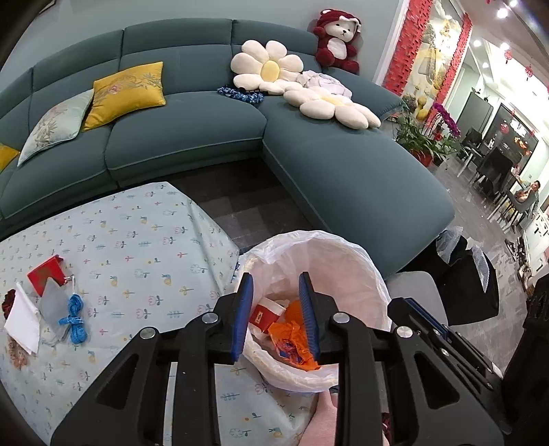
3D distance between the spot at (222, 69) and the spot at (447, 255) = 157.4 centimeters.
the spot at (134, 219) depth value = 34.2 centimeters.
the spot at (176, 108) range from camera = 74.1 centimeters.
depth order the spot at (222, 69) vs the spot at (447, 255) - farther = The spot at (222, 69).
